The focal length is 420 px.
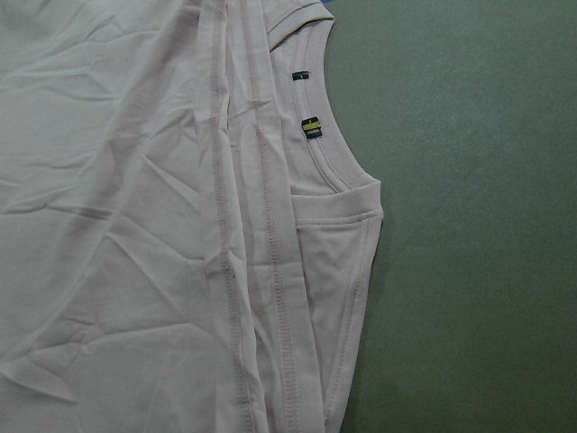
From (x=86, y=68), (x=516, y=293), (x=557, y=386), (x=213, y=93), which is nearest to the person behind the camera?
(x=557, y=386)

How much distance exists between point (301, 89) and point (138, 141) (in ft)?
0.436

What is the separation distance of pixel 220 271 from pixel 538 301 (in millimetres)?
179

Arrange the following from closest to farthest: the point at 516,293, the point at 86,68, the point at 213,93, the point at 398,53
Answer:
1. the point at 516,293
2. the point at 398,53
3. the point at 213,93
4. the point at 86,68

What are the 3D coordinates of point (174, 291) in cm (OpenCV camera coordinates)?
(-7.4, 4.9, 26.7)

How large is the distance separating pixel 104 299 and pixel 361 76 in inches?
9.32

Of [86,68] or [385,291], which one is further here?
[86,68]

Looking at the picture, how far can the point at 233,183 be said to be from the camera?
28.8cm

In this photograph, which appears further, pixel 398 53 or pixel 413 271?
pixel 398 53

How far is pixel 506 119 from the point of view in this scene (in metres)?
0.261

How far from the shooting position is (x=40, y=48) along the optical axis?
1.338 ft

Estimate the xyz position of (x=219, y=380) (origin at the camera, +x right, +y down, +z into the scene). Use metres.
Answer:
(-0.040, 0.093, 0.235)

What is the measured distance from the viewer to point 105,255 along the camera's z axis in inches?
11.43

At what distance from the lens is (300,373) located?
228 millimetres

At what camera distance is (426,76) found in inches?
11.35

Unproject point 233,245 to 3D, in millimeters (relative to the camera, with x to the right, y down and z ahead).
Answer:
(-36, 20, 268)

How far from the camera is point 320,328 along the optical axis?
236 mm

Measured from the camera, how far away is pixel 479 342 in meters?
0.214

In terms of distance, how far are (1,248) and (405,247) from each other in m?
0.295

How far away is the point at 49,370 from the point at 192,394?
0.333 feet

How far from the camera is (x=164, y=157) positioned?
0.314 metres

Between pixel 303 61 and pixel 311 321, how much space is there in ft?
0.645

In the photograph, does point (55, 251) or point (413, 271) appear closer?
point (413, 271)
